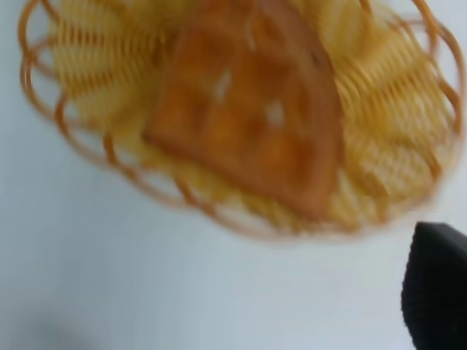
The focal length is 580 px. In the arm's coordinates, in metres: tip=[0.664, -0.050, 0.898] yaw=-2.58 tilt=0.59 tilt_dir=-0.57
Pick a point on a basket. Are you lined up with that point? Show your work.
Basket: at (117, 12)
Going straight down, the gripper lands at: (261, 228)
Error right in the picture: about -0.065 m
Error up in the picture: about 0.100 m
Picture right, in the arm's axes = (cos(yaw), sin(yaw)) = (cos(-2.58), sin(-2.58)) = (-0.846, -0.533)
Picture up, in the arm's axes = (-sin(yaw), cos(yaw)) = (0.533, -0.846)
Move = error right * picture right + error up * picture up = -0.065 * (-0.846, -0.533) + 0.100 * (0.533, -0.846) = (0.108, -0.050) m
Target = tip + move = (0.664, -0.050) + (0.108, -0.050) = (0.772, -0.100) m
Length of the move = sqrt(0.108^2 + (-0.050)^2) = 0.119 m
Lined up (within 0.02 m)? 0.119 >= 0.02, so no
